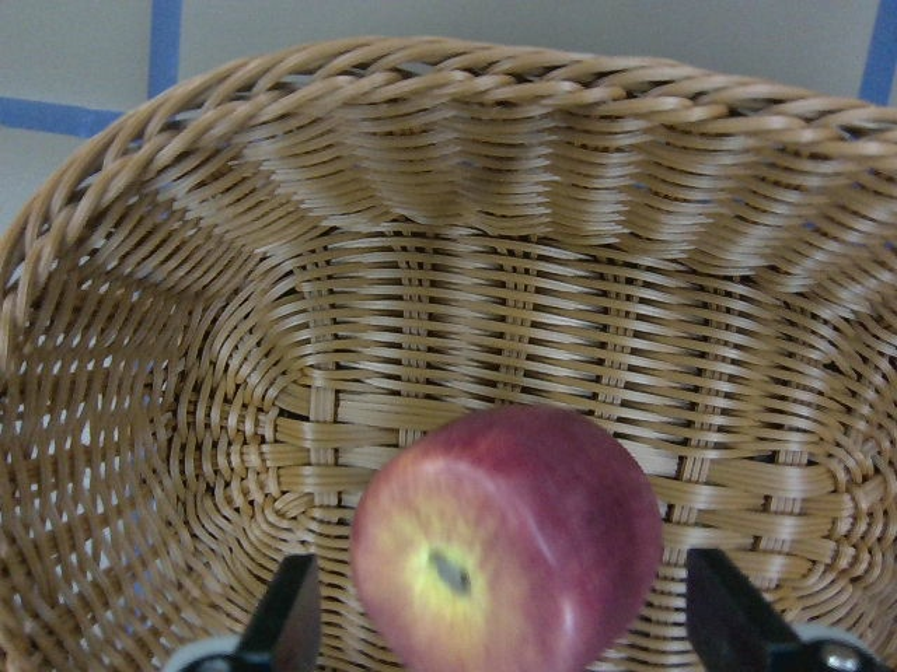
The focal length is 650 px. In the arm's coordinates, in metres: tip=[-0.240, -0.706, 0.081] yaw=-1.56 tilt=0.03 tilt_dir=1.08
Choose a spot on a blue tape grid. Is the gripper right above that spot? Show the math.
Blue tape grid: pixel (32, 115)
Spot straight below the gripper: (499, 570)
Offset right in the picture: about -0.154 m
Offset up in the picture: about 0.131 m
Picture right, in the arm's axes = (cos(yaw), sin(yaw)) = (cos(-1.56), sin(-1.56)) = (0.011, -1.000)
Picture up, in the arm's axes = (-sin(yaw), cos(yaw)) = (1.000, 0.011)
Move = offset right * picture right + offset up * picture up = -0.154 * (0.011, -1.000) + 0.131 * (1.000, 0.011) = (0.129, 0.155) m
Goal = tip + move = (-0.240, -0.706) + (0.129, 0.155) = (-0.111, -0.551) m
Distance to move = sqrt(0.129^2 + 0.155^2) = 0.202 m
Lined up (within 0.02 m)? 0.202 >= 0.02, so no
